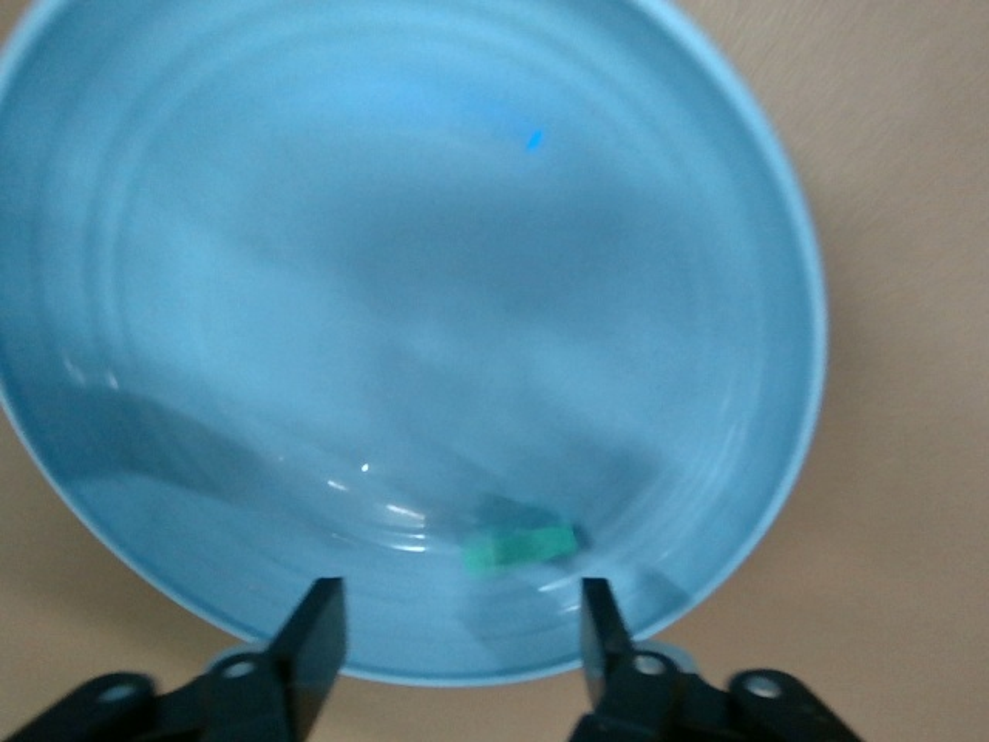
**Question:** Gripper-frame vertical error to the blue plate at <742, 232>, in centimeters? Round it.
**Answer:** up 10 cm

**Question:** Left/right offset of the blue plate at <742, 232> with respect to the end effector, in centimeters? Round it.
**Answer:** right 6 cm

